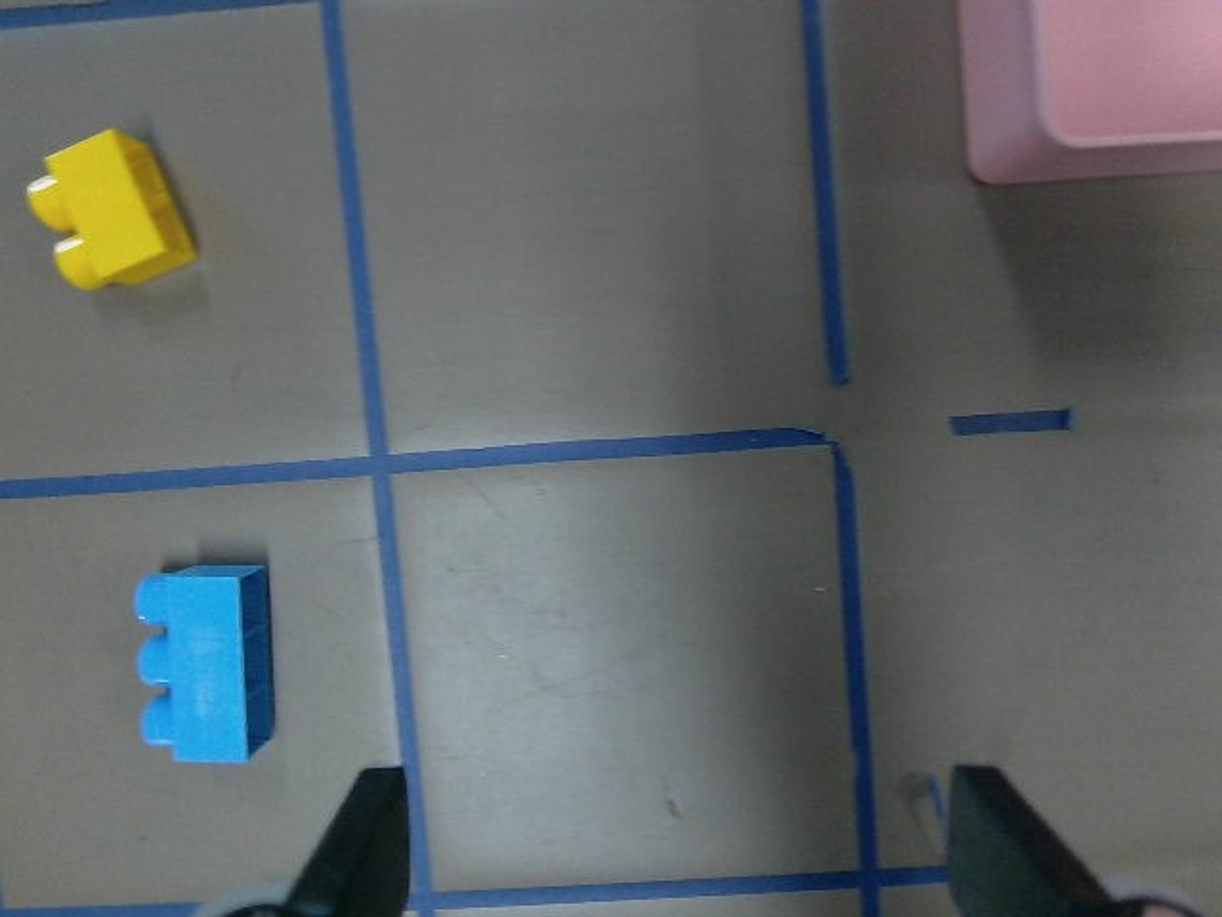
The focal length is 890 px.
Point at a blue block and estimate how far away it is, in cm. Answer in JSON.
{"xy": [214, 711], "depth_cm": 45.1}
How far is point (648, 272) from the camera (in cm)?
45.3
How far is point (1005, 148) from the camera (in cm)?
40.0
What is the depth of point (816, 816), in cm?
48.4
